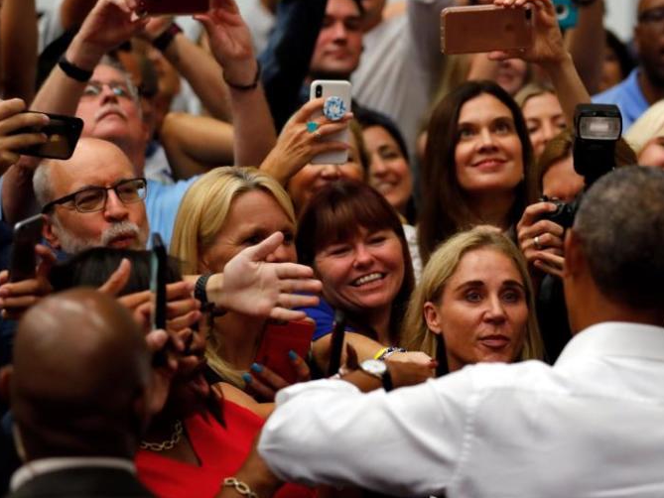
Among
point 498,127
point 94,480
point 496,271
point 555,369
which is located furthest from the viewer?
point 498,127

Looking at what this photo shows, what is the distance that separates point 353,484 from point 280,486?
338 mm

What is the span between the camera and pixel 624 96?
5.80m

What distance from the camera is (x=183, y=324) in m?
2.62

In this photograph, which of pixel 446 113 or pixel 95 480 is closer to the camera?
pixel 95 480

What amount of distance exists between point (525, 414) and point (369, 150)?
278 cm

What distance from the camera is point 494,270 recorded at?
11.9ft

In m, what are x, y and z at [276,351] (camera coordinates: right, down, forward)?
(-0.12, 0.22, 3.13)

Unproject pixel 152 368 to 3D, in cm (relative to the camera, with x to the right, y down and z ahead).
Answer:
(-29, 19, 239)

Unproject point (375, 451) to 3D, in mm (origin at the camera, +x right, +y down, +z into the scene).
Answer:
(67, 312, 2274)

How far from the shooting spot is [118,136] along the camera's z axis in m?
4.30

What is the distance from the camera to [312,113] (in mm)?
4023

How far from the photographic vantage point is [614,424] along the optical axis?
2263 mm

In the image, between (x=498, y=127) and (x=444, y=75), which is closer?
(x=498, y=127)

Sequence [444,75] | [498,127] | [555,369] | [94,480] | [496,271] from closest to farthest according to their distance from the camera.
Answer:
[94,480], [555,369], [496,271], [498,127], [444,75]

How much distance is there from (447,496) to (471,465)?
0.26ft

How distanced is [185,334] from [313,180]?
183cm

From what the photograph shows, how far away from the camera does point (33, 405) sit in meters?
1.99

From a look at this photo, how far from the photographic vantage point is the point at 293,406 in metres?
2.33

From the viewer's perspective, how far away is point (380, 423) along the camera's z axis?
2278 mm

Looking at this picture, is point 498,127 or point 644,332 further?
point 498,127

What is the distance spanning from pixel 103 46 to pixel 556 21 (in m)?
1.22

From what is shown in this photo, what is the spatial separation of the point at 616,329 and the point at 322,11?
2.66 meters
